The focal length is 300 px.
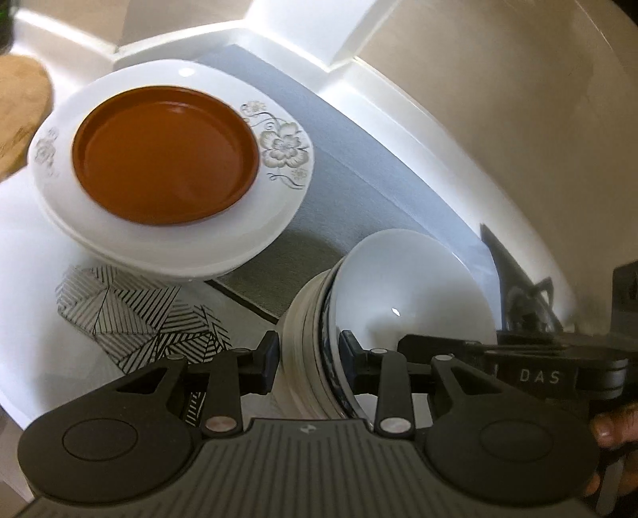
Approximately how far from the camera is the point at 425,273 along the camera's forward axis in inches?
7.05

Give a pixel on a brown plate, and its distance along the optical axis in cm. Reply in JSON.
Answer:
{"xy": [164, 155], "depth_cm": 19.2}

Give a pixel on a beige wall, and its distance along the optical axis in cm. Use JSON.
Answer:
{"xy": [498, 100], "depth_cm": 37.1}

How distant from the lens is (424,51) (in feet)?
1.20

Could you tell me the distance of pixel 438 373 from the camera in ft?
0.27

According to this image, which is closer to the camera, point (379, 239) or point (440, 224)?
point (379, 239)

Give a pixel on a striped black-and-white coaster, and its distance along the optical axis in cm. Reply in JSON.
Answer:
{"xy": [131, 315], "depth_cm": 14.7}

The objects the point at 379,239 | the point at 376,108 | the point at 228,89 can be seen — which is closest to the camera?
the point at 379,239

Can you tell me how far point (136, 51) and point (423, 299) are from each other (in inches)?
12.57

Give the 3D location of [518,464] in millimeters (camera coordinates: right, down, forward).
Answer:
(42, 40, 39)

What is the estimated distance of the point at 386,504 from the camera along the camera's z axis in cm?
3.7

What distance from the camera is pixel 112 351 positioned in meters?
0.13

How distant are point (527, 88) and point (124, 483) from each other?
1.961 ft

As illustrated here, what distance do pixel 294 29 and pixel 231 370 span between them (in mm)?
407

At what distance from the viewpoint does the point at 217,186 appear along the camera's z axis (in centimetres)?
20.2

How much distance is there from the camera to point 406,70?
40.5cm

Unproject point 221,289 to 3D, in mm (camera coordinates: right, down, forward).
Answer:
(-57, 14, 191)

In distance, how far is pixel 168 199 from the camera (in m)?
0.18

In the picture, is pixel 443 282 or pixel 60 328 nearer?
pixel 60 328

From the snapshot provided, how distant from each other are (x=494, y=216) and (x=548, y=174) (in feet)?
0.49
